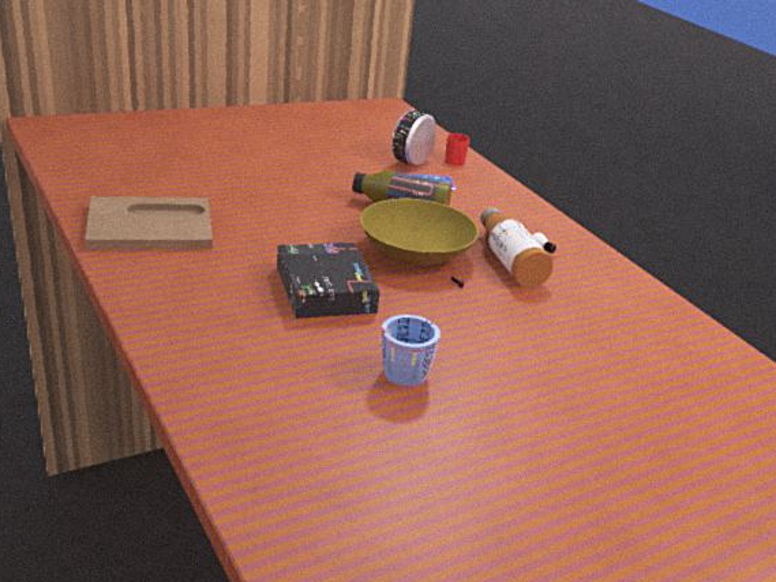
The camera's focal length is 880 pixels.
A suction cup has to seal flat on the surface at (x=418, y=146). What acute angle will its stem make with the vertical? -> ~90°
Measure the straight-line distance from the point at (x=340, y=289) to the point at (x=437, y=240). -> ~24.0 centimetres
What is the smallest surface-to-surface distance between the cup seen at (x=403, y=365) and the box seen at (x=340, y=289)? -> ~9.2 centimetres
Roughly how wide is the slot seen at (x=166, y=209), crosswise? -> ~3.3 centimetres
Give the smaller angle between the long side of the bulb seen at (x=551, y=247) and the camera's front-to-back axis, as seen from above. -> ~45°
